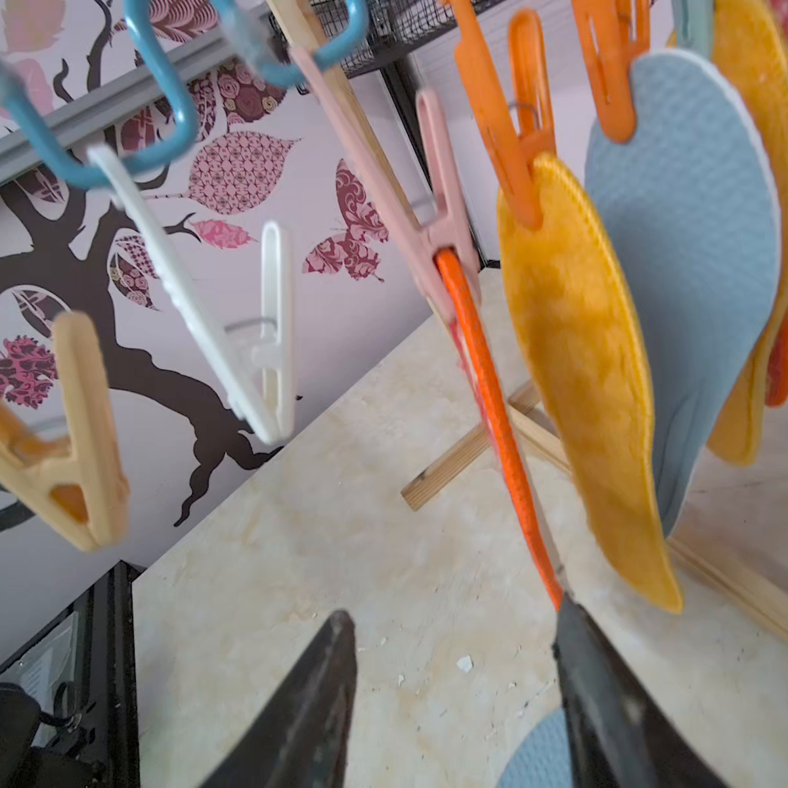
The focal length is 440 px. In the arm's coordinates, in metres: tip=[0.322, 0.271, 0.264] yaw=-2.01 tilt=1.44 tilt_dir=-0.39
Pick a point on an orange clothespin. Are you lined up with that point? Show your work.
Orange clothespin: at (507, 165)
Where the gripper would land, going straight down: below the image
Gap right in the image ≈ 0.041 m
Gap up in the image ≈ 0.110 m
Image right, in the arm's axes = (cos(yaw), sin(yaw)) = (cos(-2.01), sin(-2.01)) = (-0.425, -0.905)
Image up, in the arm's axes = (-sin(yaw), cos(yaw)) = (0.905, -0.425)
Move = gap right * image right + gap up * image up = 0.041 * (-0.425, -0.905) + 0.110 * (0.905, -0.425) = (0.082, -0.084) m
New position = tip + move = (0.322, 0.271) + (0.082, -0.084) = (0.404, 0.187) m
Distance to move = sqrt(0.082^2 + (-0.084)^2) = 0.117 m
Lined up (within 0.02 m)? 0.117 >= 0.02, so no
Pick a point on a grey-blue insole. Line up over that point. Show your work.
Grey-blue insole: at (682, 187)
Where the gripper would land, going straight down: below the image
Gap right in the image ≈ 0.092 m
Gap up in the image ≈ 0.104 m
Image right, in the arm's axes = (cos(yaw), sin(yaw)) = (cos(-2.01), sin(-2.01)) = (-0.425, -0.905)
Image up, in the arm's axes = (-sin(yaw), cos(yaw)) = (0.905, -0.425)
Move = gap right * image right + gap up * image up = 0.092 * (-0.425, -0.905) + 0.104 * (0.905, -0.425) = (0.055, -0.127) m
New position = tip + move = (0.322, 0.271) + (0.055, -0.127) = (0.377, 0.144) m
Distance to move = sqrt(0.055^2 + (-0.127)^2) = 0.138 m
Lined up to begin with (within 0.02 m)? 0.138 >= 0.02, so no
